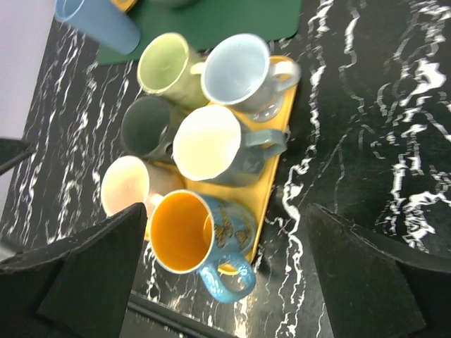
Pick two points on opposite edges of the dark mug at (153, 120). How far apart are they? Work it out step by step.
Real size: about 8.7 cm
Endpoints: (144, 158), (159, 96)
Size in pixels = sqrt((159 - 144)^2 + (158 - 96)^2) = 64 px
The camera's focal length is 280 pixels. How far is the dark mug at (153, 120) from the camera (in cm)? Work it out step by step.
Distance from the camera = focal length * real size / size in pixels = 280 * 8.7 / 64 = 38.1 cm
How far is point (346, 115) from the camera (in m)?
0.343
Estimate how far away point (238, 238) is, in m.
0.310
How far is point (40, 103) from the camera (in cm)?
68.4
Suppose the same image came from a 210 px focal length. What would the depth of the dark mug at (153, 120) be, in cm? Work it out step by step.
Distance from the camera = focal length * real size / size in pixels = 210 * 8.7 / 64 = 28.5 cm
